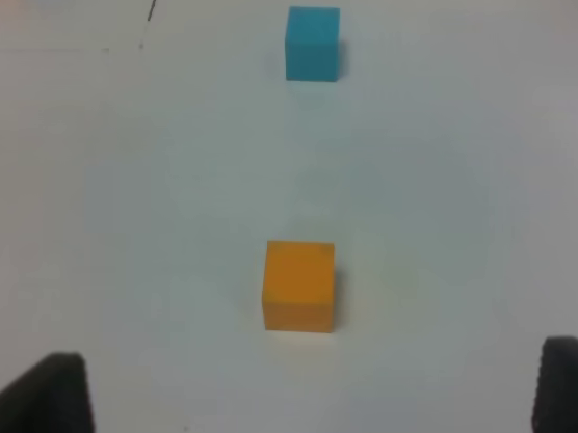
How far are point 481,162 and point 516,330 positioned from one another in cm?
13.2

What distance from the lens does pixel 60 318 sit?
38.9cm

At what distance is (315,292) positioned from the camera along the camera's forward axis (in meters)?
0.355

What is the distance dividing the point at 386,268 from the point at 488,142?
0.137 meters

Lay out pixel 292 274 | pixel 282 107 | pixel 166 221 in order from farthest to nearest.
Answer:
pixel 282 107 > pixel 166 221 > pixel 292 274

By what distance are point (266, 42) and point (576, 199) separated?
27.4cm

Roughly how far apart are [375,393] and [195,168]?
203mm

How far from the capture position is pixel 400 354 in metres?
0.373

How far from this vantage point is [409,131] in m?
0.477

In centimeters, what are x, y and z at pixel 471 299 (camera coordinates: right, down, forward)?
(11.3, 5.1, 39.4)

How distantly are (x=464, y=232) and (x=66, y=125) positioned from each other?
303 millimetres

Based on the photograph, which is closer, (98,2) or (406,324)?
(406,324)

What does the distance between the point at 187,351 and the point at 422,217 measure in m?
0.179

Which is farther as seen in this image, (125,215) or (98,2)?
(98,2)

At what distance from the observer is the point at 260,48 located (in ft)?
1.754

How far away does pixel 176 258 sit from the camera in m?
0.414

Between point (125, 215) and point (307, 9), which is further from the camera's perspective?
point (307, 9)

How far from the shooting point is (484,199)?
439 mm

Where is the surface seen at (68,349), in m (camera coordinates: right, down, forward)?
(-0.131, 0.079, 0.377)

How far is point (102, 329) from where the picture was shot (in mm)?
384

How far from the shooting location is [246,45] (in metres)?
0.537

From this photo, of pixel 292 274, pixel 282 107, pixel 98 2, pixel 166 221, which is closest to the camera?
pixel 292 274

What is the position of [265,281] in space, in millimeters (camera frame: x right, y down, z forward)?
(-13, 37, 358)
